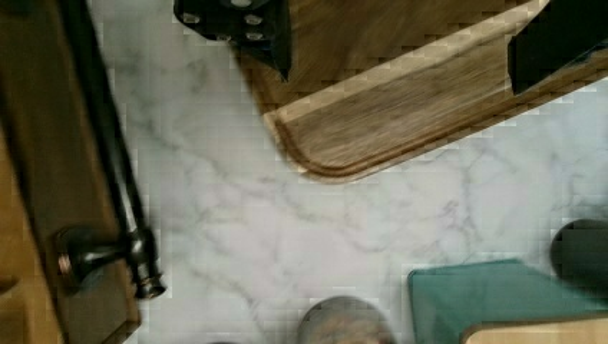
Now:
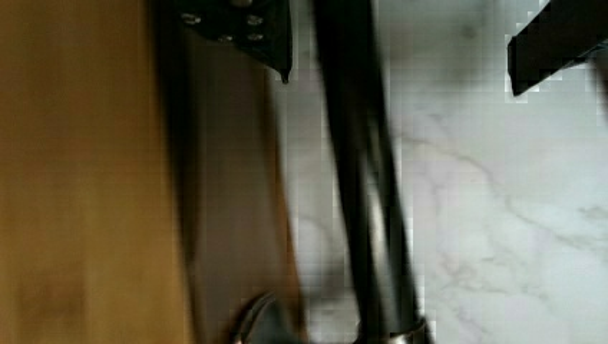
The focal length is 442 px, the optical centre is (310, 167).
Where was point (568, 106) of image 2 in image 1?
[249, 126]
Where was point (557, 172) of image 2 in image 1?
[247, 159]
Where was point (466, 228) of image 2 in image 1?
[205, 191]
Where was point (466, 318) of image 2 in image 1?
[208, 238]
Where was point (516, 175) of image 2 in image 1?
[228, 162]
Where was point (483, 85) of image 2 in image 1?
[208, 116]
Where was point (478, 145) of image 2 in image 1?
[208, 147]
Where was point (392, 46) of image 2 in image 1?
[160, 95]
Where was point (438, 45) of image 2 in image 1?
[184, 95]
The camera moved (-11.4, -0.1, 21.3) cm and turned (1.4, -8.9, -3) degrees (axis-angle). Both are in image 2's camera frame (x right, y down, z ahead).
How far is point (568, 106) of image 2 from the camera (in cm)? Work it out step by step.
Match in image 1: (249, 126)
Lens distortion: small
Corrected for the turn = (249, 126) rotated by (-1.4, 8.9, 3) degrees = (320, 136)
Parallax in x = 320 - 568 = -248 px
Pixels from centre = 320 - 310 = 10 px
Depth = (focal length · move right - pixels from centre · move ahead) / parallax = (442 · (-11.4) - 10 · 21.3) / (-248) = (-5038.8 - 213) / (-248) = -5251.8 / (-248) = 21.2 cm
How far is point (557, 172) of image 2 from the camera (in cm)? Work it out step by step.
Match in image 1: (247, 159)
Lens distortion: small
Corrected for the turn = (247, 159) rotated by (-1.4, 8.9, 3) degrees = (316, 168)
Parallax in x = 316 - 557 = -241 px
Pixels from centre = 316 - 310 = 6 px
Depth = (focal length · move right - pixels from centre · move ahead) / parallax = (442 · (-11.4) - 6 · 21.3) / (-241) = (-5038.8 - 127.8) / (-241) = -5166.6 / (-241) = 21.4 cm
